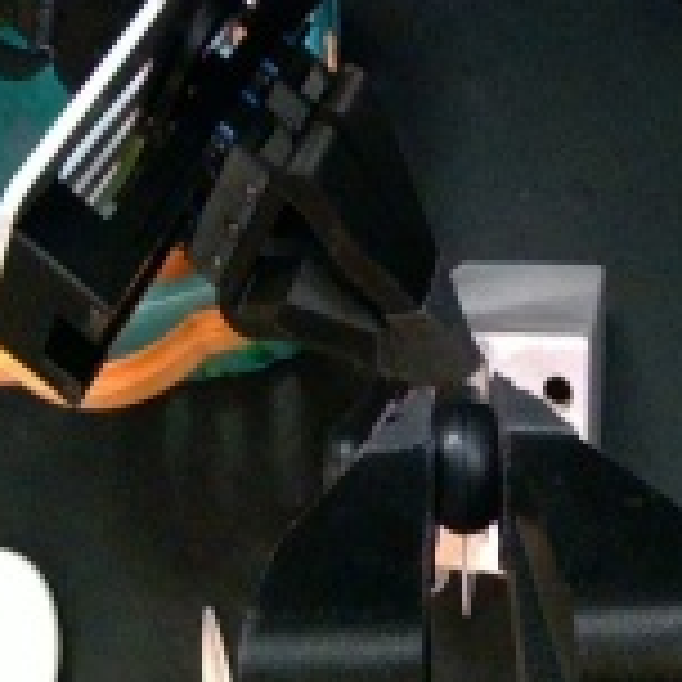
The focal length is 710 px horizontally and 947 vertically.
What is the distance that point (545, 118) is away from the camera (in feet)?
1.387

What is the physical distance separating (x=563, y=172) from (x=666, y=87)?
0.077 metres

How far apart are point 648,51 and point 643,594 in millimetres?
412

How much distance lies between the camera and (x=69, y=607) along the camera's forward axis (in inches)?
15.77

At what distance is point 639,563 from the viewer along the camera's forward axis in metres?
0.077

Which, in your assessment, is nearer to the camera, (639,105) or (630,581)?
(630,581)

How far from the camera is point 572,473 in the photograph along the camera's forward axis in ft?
0.317

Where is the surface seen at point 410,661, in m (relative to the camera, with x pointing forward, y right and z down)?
(0.072, 0.007, 0.025)

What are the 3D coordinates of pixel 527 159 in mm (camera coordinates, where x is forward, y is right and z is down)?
(416, 113, -83)

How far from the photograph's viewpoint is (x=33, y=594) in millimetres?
403

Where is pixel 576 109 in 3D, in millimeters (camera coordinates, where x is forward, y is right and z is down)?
(419, 145, -107)

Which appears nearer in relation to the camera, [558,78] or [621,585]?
[621,585]

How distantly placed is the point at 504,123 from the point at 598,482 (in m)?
0.361

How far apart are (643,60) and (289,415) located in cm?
27.0

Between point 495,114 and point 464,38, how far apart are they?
2.14 inches

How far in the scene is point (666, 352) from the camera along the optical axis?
35.4cm

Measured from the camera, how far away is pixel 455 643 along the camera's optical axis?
0.337m

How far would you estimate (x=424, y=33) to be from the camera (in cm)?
47.3

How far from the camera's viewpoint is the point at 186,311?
29.2 cm

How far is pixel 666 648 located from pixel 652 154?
1.224 feet

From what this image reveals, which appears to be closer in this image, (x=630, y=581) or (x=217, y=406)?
(x=630, y=581)
